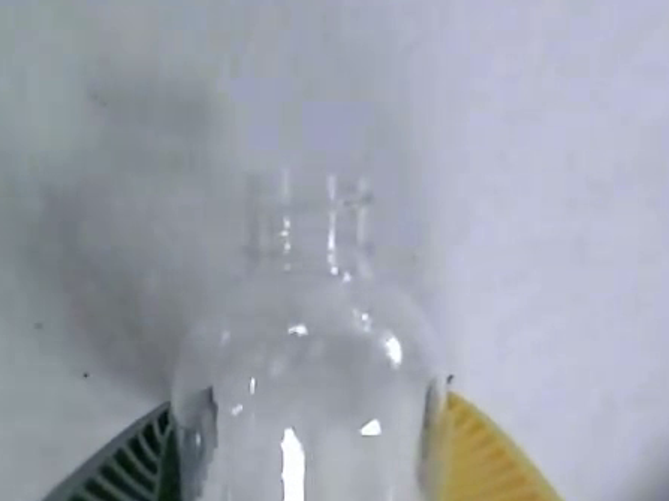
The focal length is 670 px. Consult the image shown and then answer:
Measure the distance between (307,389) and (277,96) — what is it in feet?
0.19

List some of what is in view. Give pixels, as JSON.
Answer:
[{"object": "clear bottle", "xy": [307, 389]}]

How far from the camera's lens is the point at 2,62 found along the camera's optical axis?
0.11 metres

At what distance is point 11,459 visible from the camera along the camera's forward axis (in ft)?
0.38

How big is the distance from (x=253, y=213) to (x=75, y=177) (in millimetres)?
32

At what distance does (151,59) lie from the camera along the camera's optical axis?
11.3 cm

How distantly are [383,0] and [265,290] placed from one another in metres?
0.06

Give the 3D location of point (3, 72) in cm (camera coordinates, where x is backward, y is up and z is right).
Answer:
(-10.7, 2.9, -5.4)

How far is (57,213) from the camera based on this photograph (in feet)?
0.37

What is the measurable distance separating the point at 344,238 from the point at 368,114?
0.078ft

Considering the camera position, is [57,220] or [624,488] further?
[624,488]

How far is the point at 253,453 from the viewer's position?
0.431 feet

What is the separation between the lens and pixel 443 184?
132 millimetres

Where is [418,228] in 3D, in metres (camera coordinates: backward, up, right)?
(-0.132, 0.004, 0.016)

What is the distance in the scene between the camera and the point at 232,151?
0.393 feet

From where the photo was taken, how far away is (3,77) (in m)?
0.11
